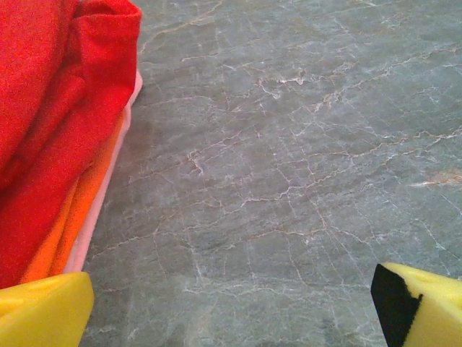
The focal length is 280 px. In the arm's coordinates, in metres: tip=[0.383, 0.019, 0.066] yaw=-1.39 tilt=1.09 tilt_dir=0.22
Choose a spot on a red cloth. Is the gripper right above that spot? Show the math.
Red cloth: pixel (53, 131)
Spot straight below the gripper: (241, 312)
Gap right in the picture: about -0.089 m
Gap up in the picture: about 0.073 m
Picture right, in the arm's axes = (cos(yaw), sin(yaw)) = (cos(-1.39), sin(-1.39)) = (0.180, -0.984)
Picture up, in the arm's axes = (-sin(yaw), cos(yaw)) = (0.984, 0.180)
Move = gap right * picture right + gap up * picture up = -0.089 * (0.180, -0.984) + 0.073 * (0.984, 0.180) = (0.056, 0.101) m
Target = tip + move = (0.383, 0.019) + (0.056, 0.101) = (0.439, 0.120) m
Length of the move = sqrt(0.056^2 + 0.101^2) = 0.115 m
Lined up (within 0.02 m)? 0.115 >= 0.02, so no
